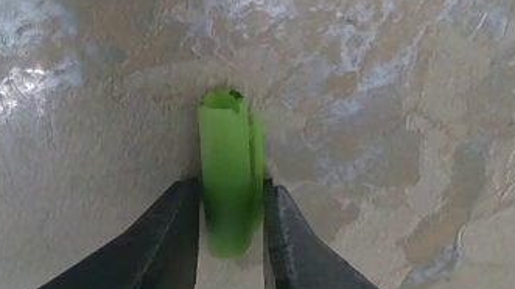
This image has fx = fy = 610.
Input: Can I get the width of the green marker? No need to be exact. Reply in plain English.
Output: A gripper closing on the green marker needs an opening of about 14 mm.
